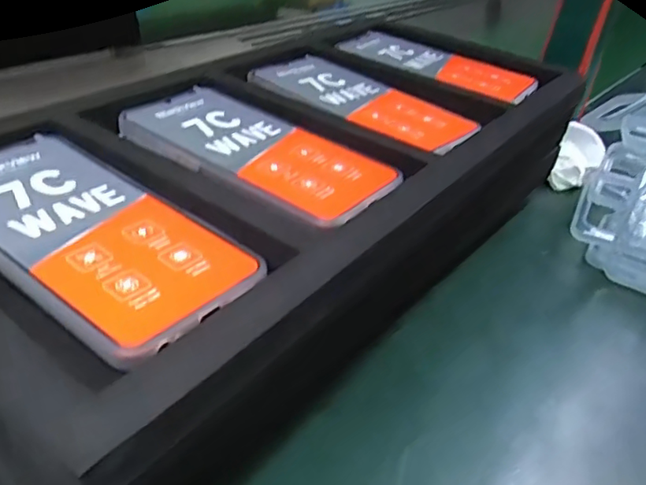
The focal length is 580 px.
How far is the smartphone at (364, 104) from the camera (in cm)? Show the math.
Edge pixels: (271, 65), (463, 142)
Real size across the line of sight ≈ 14.6 cm
Apparent size = √((463 − 271)² + (142 − 65)²) = 207 px
Distance = focal length × real size ÷ apparent size = 580 × 14.6 ÷ 207 = 40.9 cm
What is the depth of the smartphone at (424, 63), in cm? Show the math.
Edge pixels: (350, 40), (531, 93)
Real size across the line of sight ≈ 15.8 cm
Apparent size = √((531 − 350)² + (93 − 40)²) = 189 px
Distance = focal length × real size ÷ apparent size = 580 × 15.8 ÷ 189 = 48.5 cm
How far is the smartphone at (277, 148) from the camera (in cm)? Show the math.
Edge pixels: (144, 104), (371, 202)
Real size across the line of sight ≈ 14.3 cm
Apparent size = √((371 − 144)² + (202 − 104)²) = 247 px
Distance = focal length × real size ÷ apparent size = 580 × 14.3 ÷ 247 = 33.6 cm
